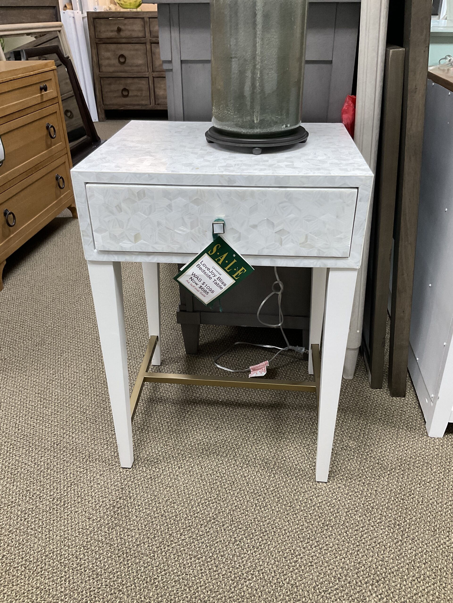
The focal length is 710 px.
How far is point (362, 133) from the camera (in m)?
1.529
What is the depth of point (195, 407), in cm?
169.2
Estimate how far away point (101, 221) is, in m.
1.220
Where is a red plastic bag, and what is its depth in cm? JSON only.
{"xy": [349, 114], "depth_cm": 151.8}
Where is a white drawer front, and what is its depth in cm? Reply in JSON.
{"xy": [238, 213], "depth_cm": 119.6}
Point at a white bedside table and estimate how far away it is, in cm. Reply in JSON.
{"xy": [260, 220], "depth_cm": 119.8}
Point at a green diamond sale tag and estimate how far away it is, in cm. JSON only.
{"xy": [214, 271], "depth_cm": 124.5}
